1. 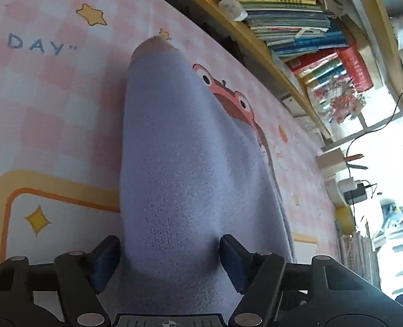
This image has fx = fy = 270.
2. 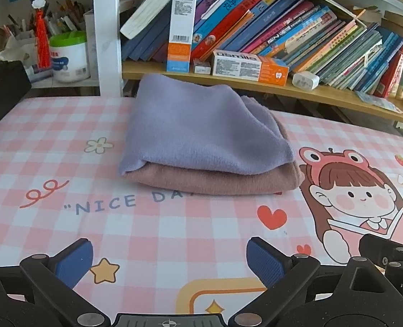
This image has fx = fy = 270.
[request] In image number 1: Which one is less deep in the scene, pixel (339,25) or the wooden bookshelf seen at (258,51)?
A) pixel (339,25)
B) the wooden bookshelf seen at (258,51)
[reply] B) the wooden bookshelf seen at (258,51)
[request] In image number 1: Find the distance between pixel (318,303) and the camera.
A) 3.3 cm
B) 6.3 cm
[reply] B) 6.3 cm
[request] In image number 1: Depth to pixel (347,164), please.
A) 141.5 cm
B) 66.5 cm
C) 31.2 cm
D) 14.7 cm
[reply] B) 66.5 cm
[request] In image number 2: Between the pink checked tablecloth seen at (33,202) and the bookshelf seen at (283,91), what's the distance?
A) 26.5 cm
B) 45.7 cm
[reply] B) 45.7 cm
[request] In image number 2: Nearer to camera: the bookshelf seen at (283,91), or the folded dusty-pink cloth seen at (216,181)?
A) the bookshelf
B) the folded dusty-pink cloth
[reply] B) the folded dusty-pink cloth
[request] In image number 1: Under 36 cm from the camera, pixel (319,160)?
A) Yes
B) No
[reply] B) No
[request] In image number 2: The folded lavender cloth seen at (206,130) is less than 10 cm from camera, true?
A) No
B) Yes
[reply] A) No
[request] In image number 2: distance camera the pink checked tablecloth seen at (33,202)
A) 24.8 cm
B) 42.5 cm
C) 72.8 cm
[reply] A) 24.8 cm
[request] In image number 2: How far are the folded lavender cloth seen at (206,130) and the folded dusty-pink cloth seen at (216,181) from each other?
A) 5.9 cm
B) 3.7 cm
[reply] A) 5.9 cm
